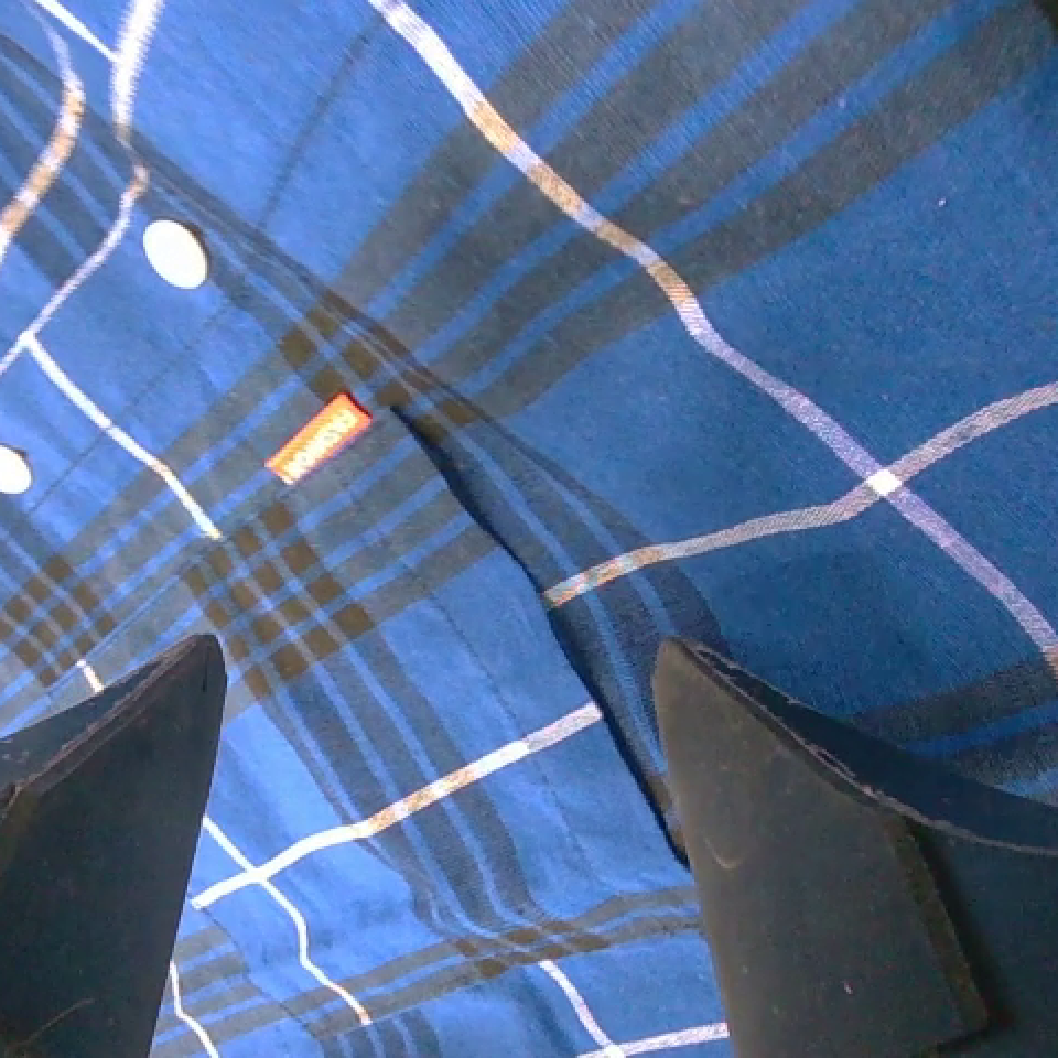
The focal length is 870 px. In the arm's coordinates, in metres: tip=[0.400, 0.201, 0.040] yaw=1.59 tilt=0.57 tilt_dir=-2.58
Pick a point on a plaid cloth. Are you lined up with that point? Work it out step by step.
Plaid cloth: pixel (871, 320)
Where the gripper would land: (479, 588)
Gap right in the image ≈ 0.061 m
Gap up in the image ≈ 0.058 m
Image right, in the arm's axes = (cos(yaw), sin(yaw)) = (cos(1.59), sin(1.59)) = (-0.019, 1.000)
Image up, in the arm's axes = (-sin(yaw), cos(yaw)) = (-1.000, -0.019)
Move = gap right · image right + gap up · image up = 0.061 · (-0.019, 1.000) + 0.058 · (-1.000, -0.019) = (-0.059, 0.060) m
Goal = tip + move = (0.400, 0.201) + (-0.059, 0.060) = (0.341, 0.261) m
Length of the move = √((-0.059)² + 0.060²) = 0.084 m
Lined up (within 0.02 m)? 0.084 ≥ 0.02, so no
